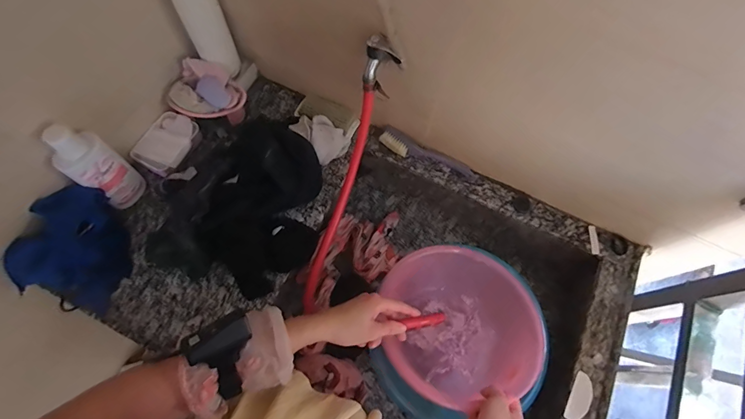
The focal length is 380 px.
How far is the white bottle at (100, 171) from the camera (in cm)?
66.6
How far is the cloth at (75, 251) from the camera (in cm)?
66.6
